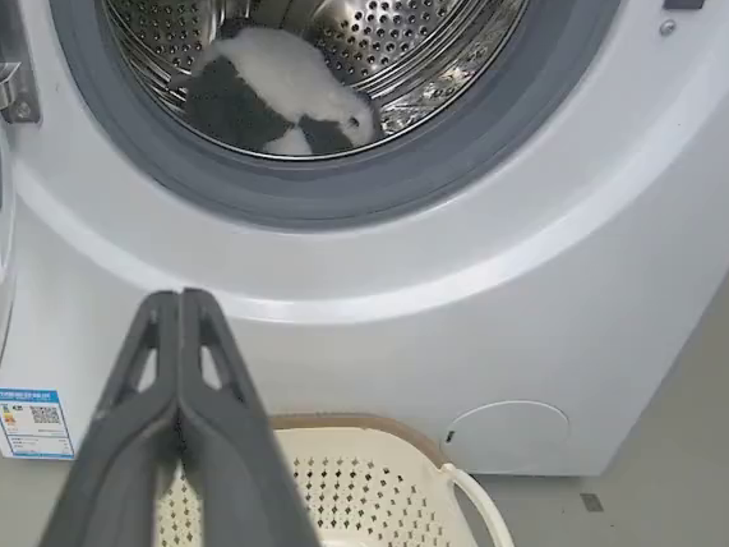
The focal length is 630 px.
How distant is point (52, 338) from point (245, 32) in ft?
1.153

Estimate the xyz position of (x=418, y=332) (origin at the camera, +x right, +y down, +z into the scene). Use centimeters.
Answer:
(3.9, 4.8, 53.1)

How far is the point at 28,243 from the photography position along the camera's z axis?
42.3 centimetres

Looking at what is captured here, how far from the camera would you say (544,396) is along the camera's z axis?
0.600 m

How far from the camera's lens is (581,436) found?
2.103ft

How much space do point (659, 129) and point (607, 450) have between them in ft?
1.077

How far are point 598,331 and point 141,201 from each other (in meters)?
0.371

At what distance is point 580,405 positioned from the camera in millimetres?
611

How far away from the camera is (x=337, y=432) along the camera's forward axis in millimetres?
546

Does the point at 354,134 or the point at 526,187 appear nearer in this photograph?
the point at 526,187

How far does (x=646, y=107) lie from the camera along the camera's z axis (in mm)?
455

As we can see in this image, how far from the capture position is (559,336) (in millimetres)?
553

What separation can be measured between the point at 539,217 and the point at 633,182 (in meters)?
0.061

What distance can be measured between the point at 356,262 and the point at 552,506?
0.360m

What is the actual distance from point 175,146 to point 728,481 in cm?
66.2

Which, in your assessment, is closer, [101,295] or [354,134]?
[101,295]

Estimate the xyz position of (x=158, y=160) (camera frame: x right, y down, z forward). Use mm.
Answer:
(-143, -80, 421)

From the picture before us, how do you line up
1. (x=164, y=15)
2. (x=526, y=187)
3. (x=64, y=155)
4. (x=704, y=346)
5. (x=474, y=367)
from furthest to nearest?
(x=704, y=346) > (x=164, y=15) > (x=474, y=367) > (x=526, y=187) > (x=64, y=155)

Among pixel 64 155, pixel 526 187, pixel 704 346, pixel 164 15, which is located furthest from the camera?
pixel 704 346

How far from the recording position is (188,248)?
470 millimetres

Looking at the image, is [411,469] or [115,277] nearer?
[115,277]

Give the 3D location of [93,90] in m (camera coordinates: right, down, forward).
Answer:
(-0.175, -0.122, 0.382)

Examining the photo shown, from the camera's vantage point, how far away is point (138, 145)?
410 millimetres
